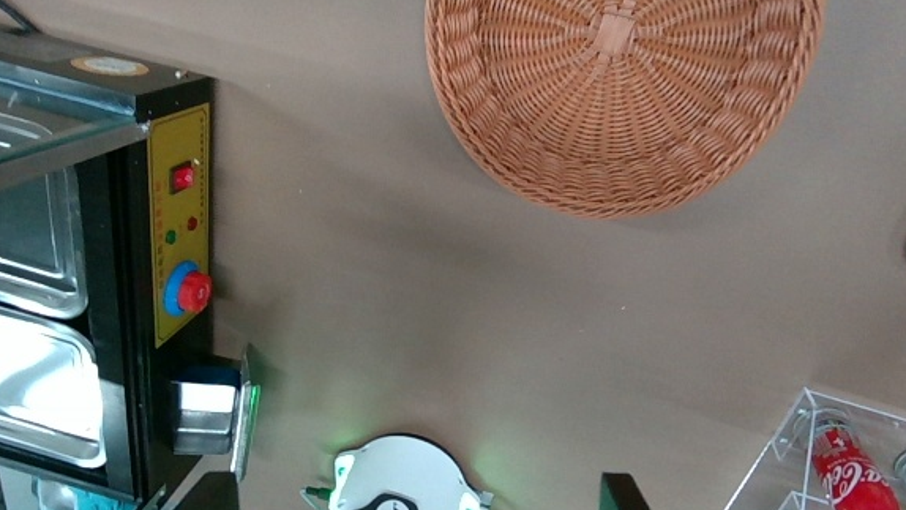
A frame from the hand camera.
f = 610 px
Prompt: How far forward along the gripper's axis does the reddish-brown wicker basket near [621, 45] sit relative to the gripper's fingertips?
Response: Approximately 36.9 cm.

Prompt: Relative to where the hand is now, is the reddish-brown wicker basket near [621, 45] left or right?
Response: Confirmed: right.

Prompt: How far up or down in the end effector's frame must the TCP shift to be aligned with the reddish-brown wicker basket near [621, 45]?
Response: Go 19.0 cm up.

